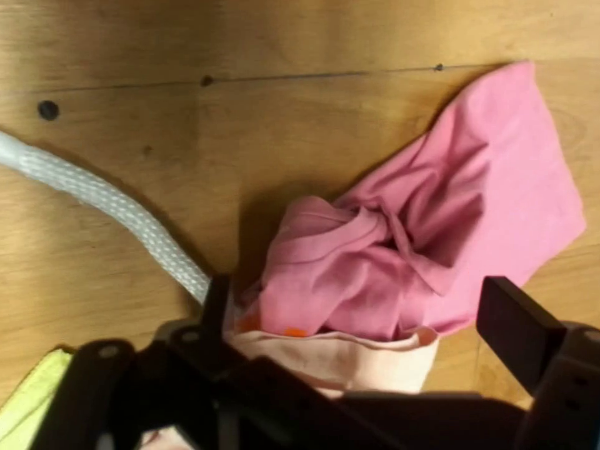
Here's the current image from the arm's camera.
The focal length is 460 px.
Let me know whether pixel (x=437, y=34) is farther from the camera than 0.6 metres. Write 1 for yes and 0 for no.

0

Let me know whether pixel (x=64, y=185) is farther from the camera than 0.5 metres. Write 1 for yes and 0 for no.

0

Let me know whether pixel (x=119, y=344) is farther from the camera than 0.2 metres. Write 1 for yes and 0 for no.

0

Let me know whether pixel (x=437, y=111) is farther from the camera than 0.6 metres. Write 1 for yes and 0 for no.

0

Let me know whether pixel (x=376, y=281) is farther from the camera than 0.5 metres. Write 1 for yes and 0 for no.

0

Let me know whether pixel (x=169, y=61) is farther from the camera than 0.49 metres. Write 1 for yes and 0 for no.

0

